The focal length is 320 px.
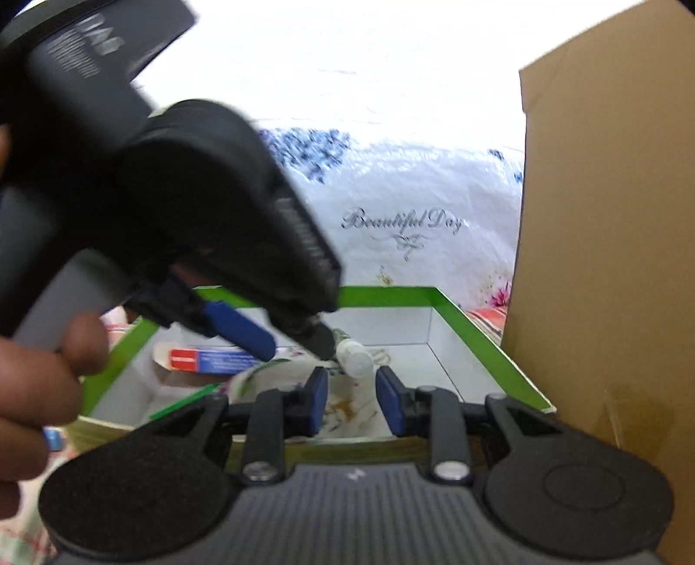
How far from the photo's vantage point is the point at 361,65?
0.365 m

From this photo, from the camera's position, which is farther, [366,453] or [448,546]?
[366,453]

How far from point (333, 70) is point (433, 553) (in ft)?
1.575

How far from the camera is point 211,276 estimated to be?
3.85 inches

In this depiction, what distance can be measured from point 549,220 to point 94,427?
288 millimetres

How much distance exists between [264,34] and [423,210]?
0.342 meters

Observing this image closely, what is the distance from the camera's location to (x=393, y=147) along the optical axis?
390mm

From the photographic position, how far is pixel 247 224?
0.073 m

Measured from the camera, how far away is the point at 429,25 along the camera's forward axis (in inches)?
13.95

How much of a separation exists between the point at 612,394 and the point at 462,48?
0.515 metres

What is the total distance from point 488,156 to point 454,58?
0.171 m

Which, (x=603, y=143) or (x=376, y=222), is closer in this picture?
(x=603, y=143)

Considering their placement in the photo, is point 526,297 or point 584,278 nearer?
point 584,278

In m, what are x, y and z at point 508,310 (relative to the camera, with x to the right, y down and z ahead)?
(0.123, 0.009, 0.241)

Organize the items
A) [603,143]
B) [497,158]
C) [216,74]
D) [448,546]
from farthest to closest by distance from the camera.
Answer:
[497,158]
[216,74]
[603,143]
[448,546]

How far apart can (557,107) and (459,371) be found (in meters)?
0.224

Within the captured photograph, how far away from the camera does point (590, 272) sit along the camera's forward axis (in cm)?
13.8

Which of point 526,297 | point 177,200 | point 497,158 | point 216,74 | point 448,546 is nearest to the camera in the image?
point 448,546

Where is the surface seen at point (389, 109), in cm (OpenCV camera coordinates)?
(4.6, -26.5, 39.3)

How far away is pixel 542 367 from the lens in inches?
7.26

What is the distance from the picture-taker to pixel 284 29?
32.4 centimetres

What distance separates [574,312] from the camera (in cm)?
15.5

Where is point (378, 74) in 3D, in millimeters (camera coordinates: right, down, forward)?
(31, -317, 373)
